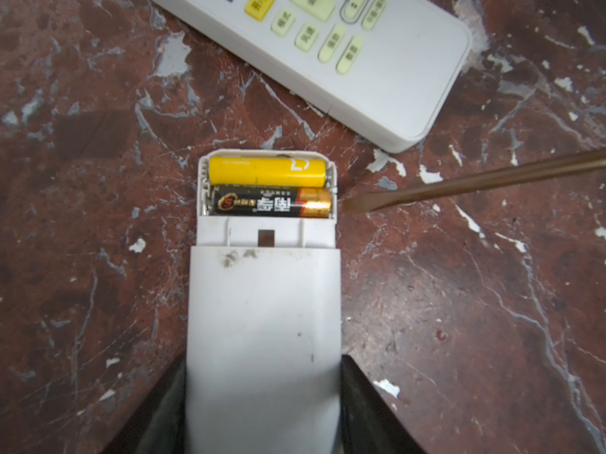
Operator: If a level laser beam moves downward across the image from its top, which of the black-and-gold battery seen at (235,201) or the white remote control does it cross first?
Robot: the white remote control
Operator: Asked which side of the yellow battery seen at (230,171) the white remote control is on, which answer would be a lie, right or left?
Robot: left
Operator: Would shifting the gripper to the right, as the camera sees it, shrink its sideways misalignment with the white remote control?
Robot: yes
Operator: If the items were listed from top to bottom as they appear in the image, would the white remote control come before the black-and-gold battery seen at (235,201)?
Robot: yes
